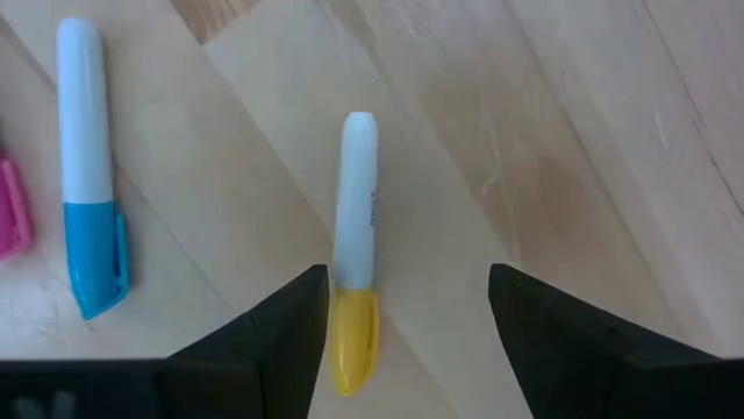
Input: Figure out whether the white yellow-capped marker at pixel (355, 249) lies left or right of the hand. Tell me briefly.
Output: left
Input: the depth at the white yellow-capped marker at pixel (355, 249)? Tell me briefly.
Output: The camera is 4 inches from the white yellow-capped marker at pixel (355, 249).
